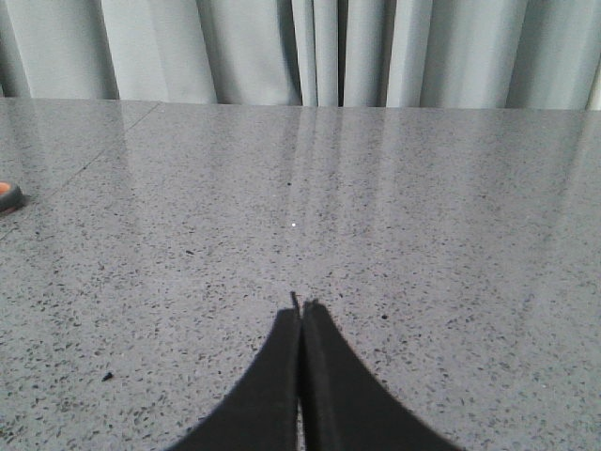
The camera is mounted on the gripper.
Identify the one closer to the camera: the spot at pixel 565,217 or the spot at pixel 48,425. spot at pixel 48,425
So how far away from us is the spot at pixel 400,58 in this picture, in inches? 23.7
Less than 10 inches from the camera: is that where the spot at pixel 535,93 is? No.
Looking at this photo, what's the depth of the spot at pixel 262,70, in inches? 24.4
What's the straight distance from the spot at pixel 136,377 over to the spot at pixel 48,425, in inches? 1.4
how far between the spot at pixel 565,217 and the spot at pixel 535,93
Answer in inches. 14.1
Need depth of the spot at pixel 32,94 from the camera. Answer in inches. 24.4
